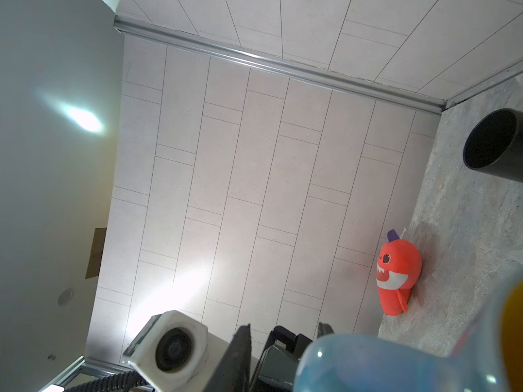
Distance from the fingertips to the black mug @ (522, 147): 37 cm.
